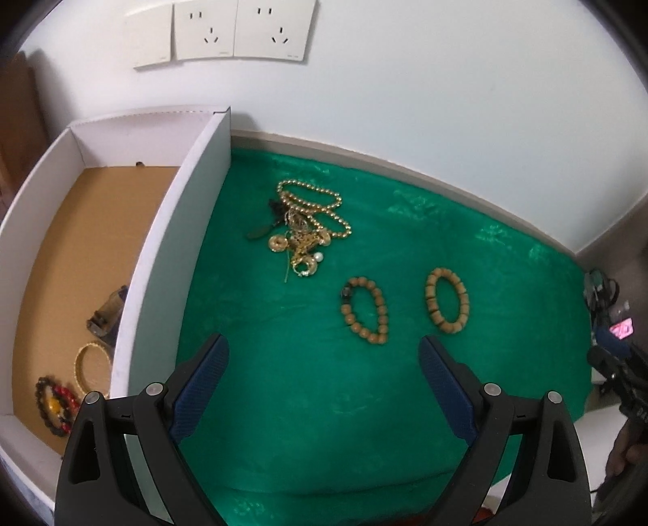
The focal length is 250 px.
Operator: If I drew a straight line from the spot at pixel 189,180 to the spot at pixel 211,225, how long would it be?
[1] 96 mm [2] 155 mm
Robot: 1
Operator: Need depth of the spot at pixel 389,270 from the camera.
[1] 313 mm [2] 192 mm
Robot: 1
Operator: Which is closer: the spot at pixel 403,126, the spot at pixel 189,180?
[1] the spot at pixel 189,180 [2] the spot at pixel 403,126
Robot: 1
Operator: Find out if the spot at pixel 211,225 is farther than 600 mm from the camera
[1] No [2] Yes
Robot: 1
